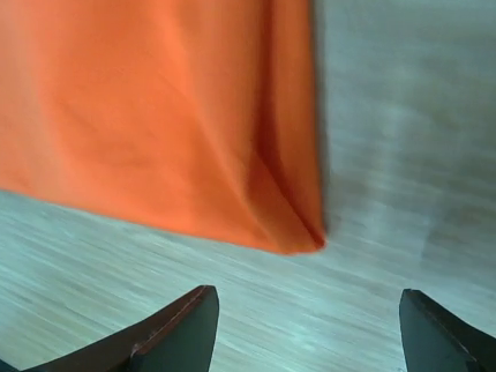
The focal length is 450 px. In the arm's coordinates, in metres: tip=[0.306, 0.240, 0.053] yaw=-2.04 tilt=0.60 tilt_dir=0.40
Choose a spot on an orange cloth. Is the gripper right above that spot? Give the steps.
Orange cloth: at (134, 93)
Spot straight below the gripper: (345, 254)
Offset right in the picture ≈ -0.078 m
Offset up in the picture ≈ 0.057 m
Picture right, in the arm's axes = (cos(yaw), sin(yaw)) = (cos(-2.04), sin(-2.04)) = (-0.452, -0.892)
Picture up, in the arm's axes = (-sin(yaw), cos(yaw)) = (0.892, -0.452)
Move = offset right × picture right + offset up × picture up = -0.078 × (-0.452, -0.892) + 0.057 × (0.892, -0.452) = (0.086, 0.044) m
Goal = tip + move = (0.306, 0.240) + (0.086, 0.044) = (0.392, 0.284) m
Distance to move = √(0.086² + 0.044²) = 0.097 m
Lined up (within 0.02 m)? 0.097 ≥ 0.02, so no
